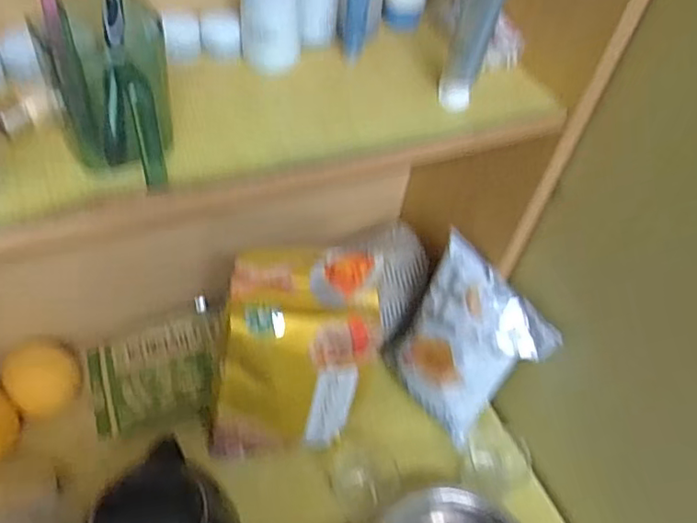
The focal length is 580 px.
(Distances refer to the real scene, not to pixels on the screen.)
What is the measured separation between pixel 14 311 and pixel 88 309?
0.098 m

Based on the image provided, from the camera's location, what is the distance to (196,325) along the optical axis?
0.818m

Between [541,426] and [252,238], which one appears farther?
[252,238]

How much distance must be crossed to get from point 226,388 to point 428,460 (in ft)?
1.022

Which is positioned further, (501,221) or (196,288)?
(196,288)

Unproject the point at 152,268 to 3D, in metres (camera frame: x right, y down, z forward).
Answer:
(-0.285, 0.010, 0.837)

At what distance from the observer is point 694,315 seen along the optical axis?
0.522 meters

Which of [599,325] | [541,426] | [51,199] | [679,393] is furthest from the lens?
[541,426]

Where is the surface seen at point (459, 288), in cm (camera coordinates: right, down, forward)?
(12.4, 2.9, 66.4)

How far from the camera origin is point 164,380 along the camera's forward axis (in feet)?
2.500

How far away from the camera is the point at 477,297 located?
0.654 metres

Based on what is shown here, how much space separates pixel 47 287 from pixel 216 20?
50.0 centimetres

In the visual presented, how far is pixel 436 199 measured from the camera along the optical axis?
2.507 ft

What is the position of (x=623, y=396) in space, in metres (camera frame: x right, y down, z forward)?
(0.278, 0.136, 0.610)

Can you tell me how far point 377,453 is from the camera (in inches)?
31.04

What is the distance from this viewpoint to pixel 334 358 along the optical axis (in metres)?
0.650

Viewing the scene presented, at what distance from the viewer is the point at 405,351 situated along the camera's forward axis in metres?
0.751

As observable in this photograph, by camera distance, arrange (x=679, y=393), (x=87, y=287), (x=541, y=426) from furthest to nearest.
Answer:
(x=87, y=287)
(x=541, y=426)
(x=679, y=393)

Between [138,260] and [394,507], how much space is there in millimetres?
479

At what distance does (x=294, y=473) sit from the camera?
696 mm

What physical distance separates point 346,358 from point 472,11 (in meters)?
0.377

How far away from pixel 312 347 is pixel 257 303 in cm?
7.9
